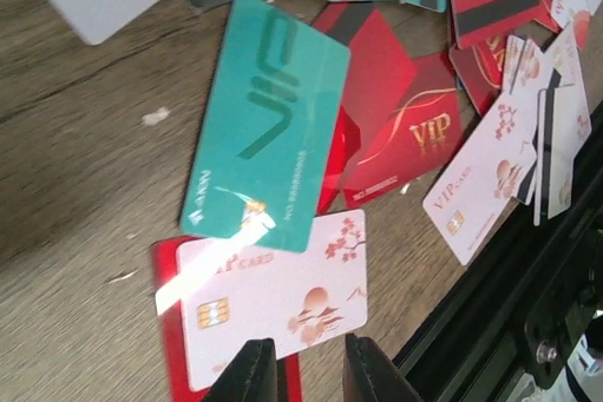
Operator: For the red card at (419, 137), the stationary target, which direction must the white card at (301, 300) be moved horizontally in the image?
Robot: right
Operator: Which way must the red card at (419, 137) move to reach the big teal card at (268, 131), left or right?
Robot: left
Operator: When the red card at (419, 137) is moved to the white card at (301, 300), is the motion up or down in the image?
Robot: down
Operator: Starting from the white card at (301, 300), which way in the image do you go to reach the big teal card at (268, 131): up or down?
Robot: up
